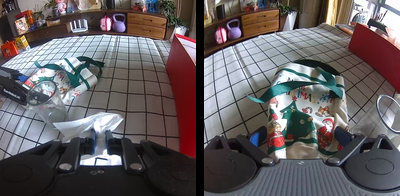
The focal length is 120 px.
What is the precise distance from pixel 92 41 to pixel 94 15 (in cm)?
152.3

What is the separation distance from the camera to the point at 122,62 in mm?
340

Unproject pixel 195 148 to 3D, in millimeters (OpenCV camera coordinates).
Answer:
(131, 66, 108)

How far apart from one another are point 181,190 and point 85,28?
1.90m

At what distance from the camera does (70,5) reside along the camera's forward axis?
1.44 metres

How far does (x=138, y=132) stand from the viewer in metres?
0.19

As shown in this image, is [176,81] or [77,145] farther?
[176,81]

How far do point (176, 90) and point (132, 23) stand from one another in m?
1.42

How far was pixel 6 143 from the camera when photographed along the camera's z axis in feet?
0.63

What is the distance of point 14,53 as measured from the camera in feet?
5.99

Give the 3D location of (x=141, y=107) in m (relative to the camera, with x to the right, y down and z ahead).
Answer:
(0.086, 0.018, 0.226)

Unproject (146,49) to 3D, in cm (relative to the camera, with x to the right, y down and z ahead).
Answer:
(17.6, -17.8, 38.5)

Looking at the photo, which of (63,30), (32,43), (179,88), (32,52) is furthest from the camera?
(32,43)

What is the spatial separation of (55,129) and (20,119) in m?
0.10

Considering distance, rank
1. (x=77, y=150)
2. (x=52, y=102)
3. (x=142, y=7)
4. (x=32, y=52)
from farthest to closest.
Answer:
(x=142, y=7) > (x=32, y=52) > (x=52, y=102) > (x=77, y=150)

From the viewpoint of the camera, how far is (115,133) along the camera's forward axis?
19.7 cm

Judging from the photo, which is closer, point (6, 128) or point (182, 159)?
point (182, 159)

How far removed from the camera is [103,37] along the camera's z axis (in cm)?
48.6

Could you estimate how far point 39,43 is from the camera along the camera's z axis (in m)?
1.81

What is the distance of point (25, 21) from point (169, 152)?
252.5 cm

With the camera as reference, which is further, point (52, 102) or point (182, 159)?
point (52, 102)

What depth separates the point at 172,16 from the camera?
3.383ft

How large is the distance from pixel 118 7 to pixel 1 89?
1.88 meters
